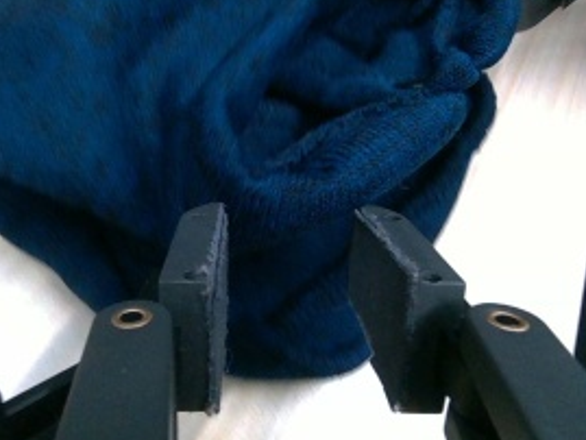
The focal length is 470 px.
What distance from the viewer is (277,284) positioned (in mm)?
144

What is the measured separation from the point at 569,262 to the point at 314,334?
4.82 inches

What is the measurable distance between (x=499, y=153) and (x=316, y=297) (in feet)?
0.424

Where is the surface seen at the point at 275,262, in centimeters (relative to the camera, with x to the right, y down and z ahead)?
(-0.6, 1.3, 14.6)

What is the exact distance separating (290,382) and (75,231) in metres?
0.084

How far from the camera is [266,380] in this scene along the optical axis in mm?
151

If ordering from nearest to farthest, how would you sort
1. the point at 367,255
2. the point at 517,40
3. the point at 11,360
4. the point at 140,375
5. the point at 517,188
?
1. the point at 140,375
2. the point at 367,255
3. the point at 11,360
4. the point at 517,188
5. the point at 517,40

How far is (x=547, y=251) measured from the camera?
0.204m

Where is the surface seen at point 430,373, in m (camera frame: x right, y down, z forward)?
(0.022, 0.025, 0.080)

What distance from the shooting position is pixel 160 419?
2.04 inches

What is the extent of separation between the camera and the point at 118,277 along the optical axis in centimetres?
14.3

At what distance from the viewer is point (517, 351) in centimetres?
6.6

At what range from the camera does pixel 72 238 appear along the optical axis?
14.3 cm

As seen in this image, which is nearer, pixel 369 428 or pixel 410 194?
pixel 369 428

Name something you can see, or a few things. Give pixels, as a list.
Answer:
- garment [223, 92]

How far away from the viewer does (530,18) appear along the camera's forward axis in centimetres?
20.0

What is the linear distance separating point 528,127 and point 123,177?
193 millimetres

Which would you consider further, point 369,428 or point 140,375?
point 369,428
